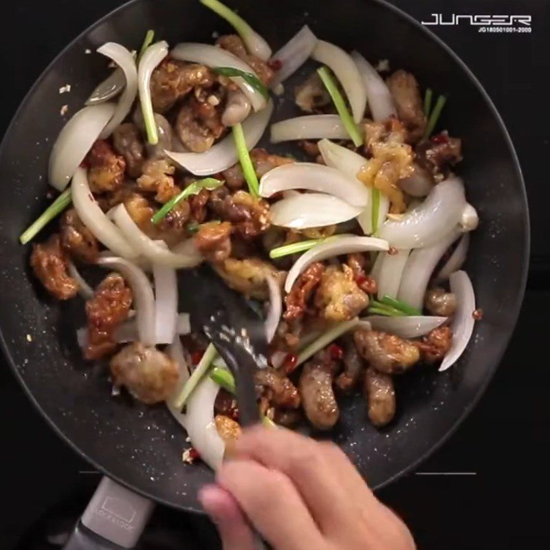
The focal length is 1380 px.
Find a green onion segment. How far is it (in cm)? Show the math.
Position in the image: (340, 106)
Edges: (322, 67), (359, 144)
Size in the image = √((359 − 322)² + (144 − 67)²) = 85 px
Actual size ≈ 5.0 cm
Distance = focal length × actual size / size in the image = 1380 × 5.0 / 85 = 81.2 cm
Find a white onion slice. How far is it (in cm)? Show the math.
Position in the image: (315, 181)
Edges: (264, 174), (367, 190)
Size in the image = √((367 − 264)² + (190 − 174)²) = 104 px
Actual size ≈ 5.9 cm
Distance = focal length × actual size / size in the image = 1380 × 5.9 / 104 = 78.3 cm
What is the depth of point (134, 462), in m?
0.782
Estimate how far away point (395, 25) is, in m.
0.762
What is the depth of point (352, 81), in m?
0.787
